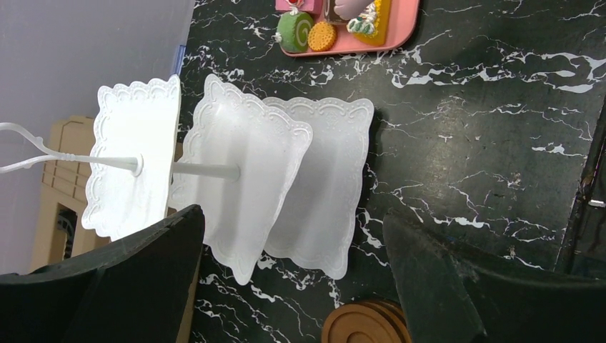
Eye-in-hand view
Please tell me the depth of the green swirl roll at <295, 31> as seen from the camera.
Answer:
18.1 inches.
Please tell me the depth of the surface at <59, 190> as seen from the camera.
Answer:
18.4 inches.
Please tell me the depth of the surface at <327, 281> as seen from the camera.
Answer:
17.5 inches.
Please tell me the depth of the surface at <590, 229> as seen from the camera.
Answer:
11.7 inches.
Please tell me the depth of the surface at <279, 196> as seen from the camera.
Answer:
12.9 inches.
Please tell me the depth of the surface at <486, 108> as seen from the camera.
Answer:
13.9 inches.
